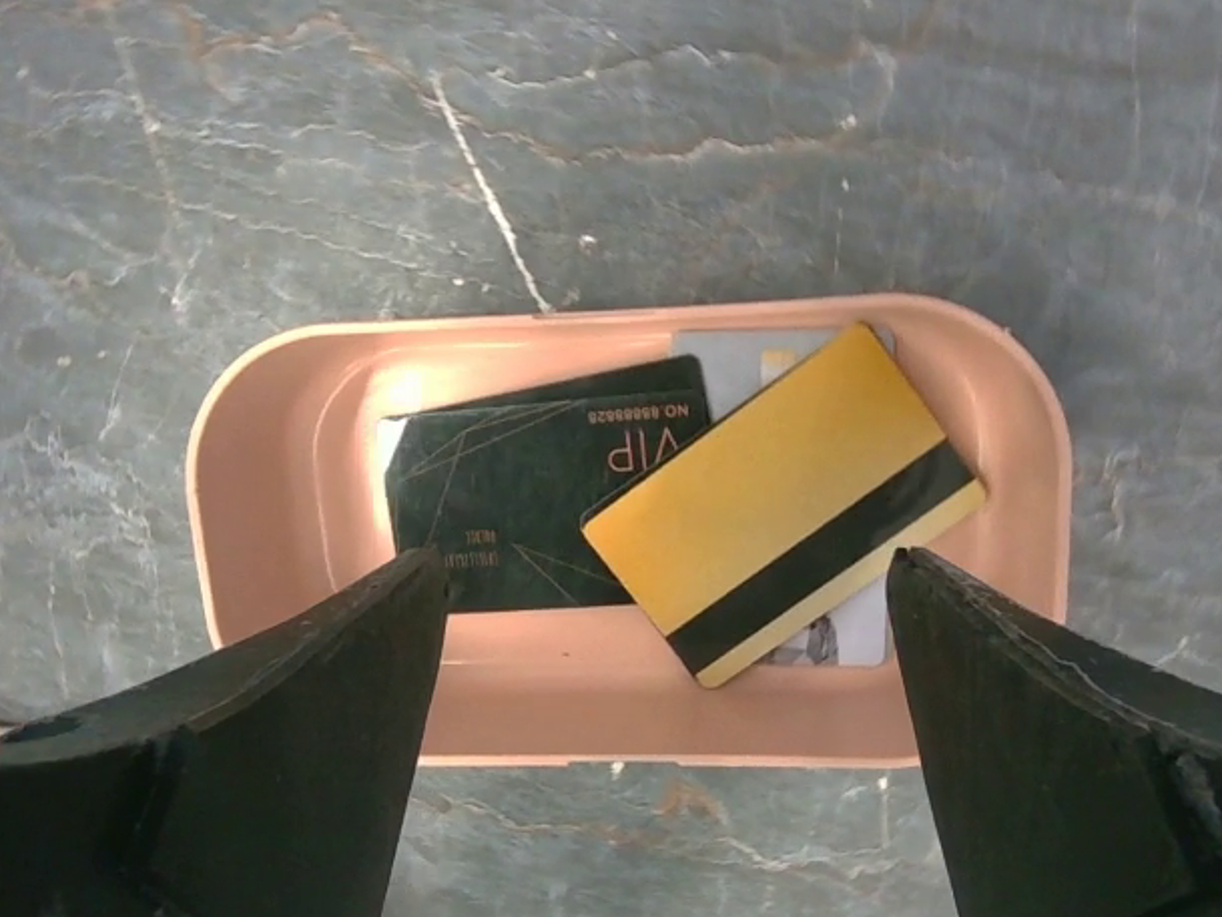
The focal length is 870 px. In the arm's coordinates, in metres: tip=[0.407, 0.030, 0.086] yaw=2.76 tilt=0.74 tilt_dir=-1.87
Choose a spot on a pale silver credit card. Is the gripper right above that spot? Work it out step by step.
Pale silver credit card: at (745, 356)
Where the gripper would land: (688, 495)
Error right in the image ~ 0.014 m
Error up in the image ~ 0.033 m
Image right, in the arm's axes = (cos(yaw), sin(yaw)) = (cos(2.76), sin(2.76)) = (-0.928, 0.372)
Image up, in the arm's axes = (-sin(yaw), cos(yaw)) = (-0.372, -0.928)
Move = error right * image right + error up * image up = 0.014 * (-0.928, 0.372) + 0.033 * (-0.372, -0.928) = (-0.025, -0.025) m
Target = tip + move = (0.407, 0.030) + (-0.025, -0.025) = (0.382, 0.005) m
Distance to move = sqrt((-0.025)**2 + (-0.025)**2) = 0.035 m
Lined up (within 0.02 m)? 0.035 >= 0.02, so no
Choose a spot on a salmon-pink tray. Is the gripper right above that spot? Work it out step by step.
Salmon-pink tray: at (568, 687)
Where the gripper would land: (688, 495)
Error right in the image ~ -0.032 m
Error up in the image ~ -0.053 m
Image right, in the arm's axes = (cos(yaw), sin(yaw)) = (cos(2.76), sin(2.76)) = (-0.928, 0.372)
Image up, in the arm's axes = (-sin(yaw), cos(yaw)) = (-0.372, -0.928)
Move = error right * image right + error up * image up = -0.032 * (-0.928, 0.372) + (-0.053) * (-0.372, -0.928) = (0.049, 0.037) m
Target = tip + move = (0.407, 0.030) + (0.049, 0.037) = (0.456, 0.067) m
Distance to move = sqrt(0.049**2 + 0.037**2) = 0.061 m
Lined up (within 0.02 m)? 0.061 >= 0.02, so no
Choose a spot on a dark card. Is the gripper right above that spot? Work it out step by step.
Dark card: at (498, 474)
Where the gripper would land: (688, 495)
Error right in the image ~ -0.050 m
Error up in the image ~ 0.004 m
Image right, in the arm's axes = (cos(yaw), sin(yaw)) = (cos(2.76), sin(2.76)) = (-0.928, 0.372)
Image up, in the arm's axes = (-sin(yaw), cos(yaw)) = (-0.372, -0.928)
Move = error right * image right + error up * image up = -0.050 * (-0.928, 0.372) + 0.004 * (-0.372, -0.928) = (0.045, -0.022) m
Target = tip + move = (0.407, 0.030) + (0.045, -0.022) = (0.452, 0.008) m
Distance to move = sqrt(0.045**2 + (-0.022)**2) = 0.050 m
Lined up (within 0.02 m)? 0.050 >= 0.02, so no
